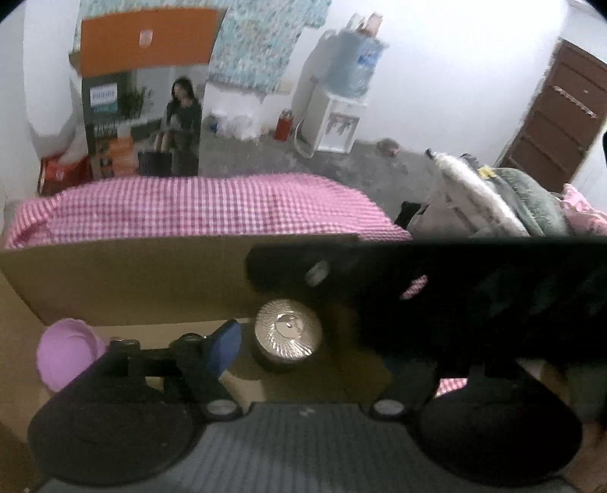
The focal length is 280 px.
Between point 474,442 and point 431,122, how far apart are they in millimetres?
2314

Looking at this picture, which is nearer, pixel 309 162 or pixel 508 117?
pixel 309 162

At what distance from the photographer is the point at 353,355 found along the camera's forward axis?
0.230 metres

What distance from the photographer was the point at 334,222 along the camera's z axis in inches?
15.55

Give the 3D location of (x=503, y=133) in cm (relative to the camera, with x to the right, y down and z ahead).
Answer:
(192.2, -122.8, 205.6)

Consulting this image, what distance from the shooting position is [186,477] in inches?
1.42

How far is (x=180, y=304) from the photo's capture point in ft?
0.744

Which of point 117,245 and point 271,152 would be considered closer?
point 117,245

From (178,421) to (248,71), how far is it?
1707 mm

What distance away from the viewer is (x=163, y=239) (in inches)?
6.77

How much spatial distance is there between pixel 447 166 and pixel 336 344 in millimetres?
530

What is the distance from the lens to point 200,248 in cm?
18.8

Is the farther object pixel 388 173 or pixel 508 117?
pixel 508 117

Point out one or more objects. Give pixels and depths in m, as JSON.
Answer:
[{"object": "box", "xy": [125, 273], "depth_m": 0.181}, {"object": "gold jar", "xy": [287, 329], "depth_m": 0.228}]

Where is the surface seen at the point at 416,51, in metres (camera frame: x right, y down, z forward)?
(0.726, -1.362, 1.376)

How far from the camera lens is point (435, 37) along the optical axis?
129.7 centimetres

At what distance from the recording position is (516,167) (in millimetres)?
2158

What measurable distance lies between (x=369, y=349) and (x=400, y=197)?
147.2 cm
